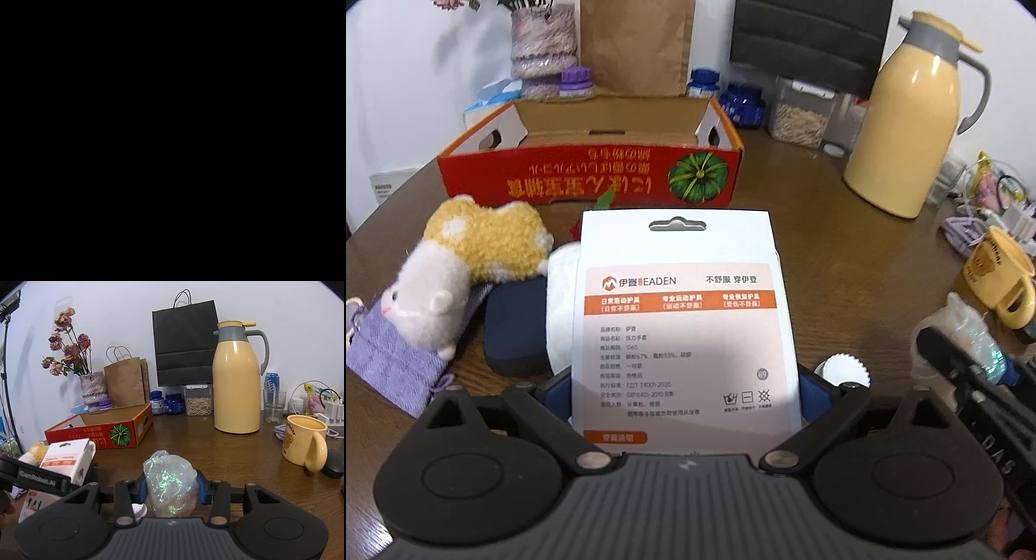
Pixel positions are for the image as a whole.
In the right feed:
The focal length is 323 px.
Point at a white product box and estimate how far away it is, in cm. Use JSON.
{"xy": [683, 319], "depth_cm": 12.7}
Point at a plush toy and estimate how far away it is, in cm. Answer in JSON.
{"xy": [475, 254], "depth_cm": 17.9}
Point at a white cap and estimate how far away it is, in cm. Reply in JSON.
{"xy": [846, 370], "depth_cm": 19.1}
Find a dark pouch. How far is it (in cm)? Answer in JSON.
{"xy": [518, 327], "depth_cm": 17.7}
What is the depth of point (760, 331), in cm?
12.8
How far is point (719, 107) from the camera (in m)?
0.393
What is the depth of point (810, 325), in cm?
23.9
